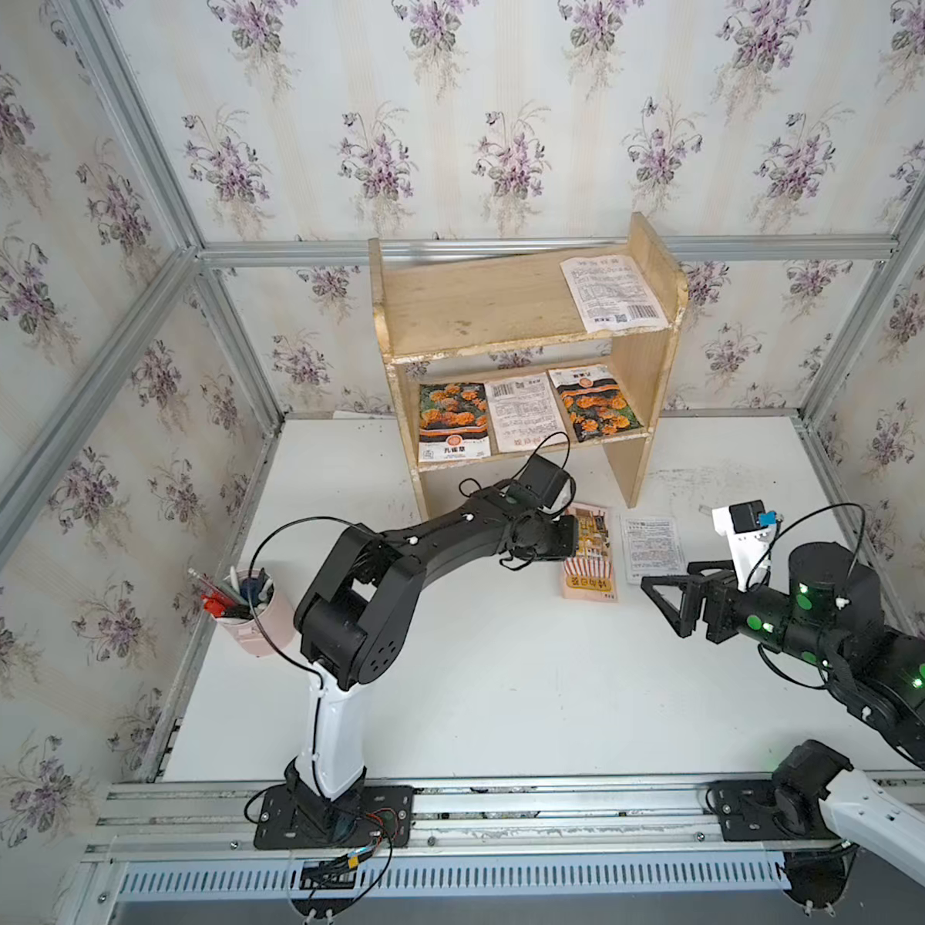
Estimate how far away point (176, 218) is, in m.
0.889
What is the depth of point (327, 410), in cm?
125.1
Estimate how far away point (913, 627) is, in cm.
97.1
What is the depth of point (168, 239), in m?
0.906
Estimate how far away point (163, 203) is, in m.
0.871
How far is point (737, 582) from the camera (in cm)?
58.5
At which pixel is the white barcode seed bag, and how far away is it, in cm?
(606, 290), 78.2 cm
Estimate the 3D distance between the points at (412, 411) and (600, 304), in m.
0.362
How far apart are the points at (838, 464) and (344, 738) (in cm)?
108.6
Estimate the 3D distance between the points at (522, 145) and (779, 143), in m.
0.397
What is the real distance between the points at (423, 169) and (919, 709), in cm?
92.7
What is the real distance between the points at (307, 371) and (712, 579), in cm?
93.8
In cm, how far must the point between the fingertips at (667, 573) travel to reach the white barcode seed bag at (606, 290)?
39.3
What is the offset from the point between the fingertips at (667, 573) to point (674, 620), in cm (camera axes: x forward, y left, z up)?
-8.3, 1.3, -3.3
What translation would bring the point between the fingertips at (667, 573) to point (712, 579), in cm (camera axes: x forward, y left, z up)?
-9.7, -2.2, 1.3
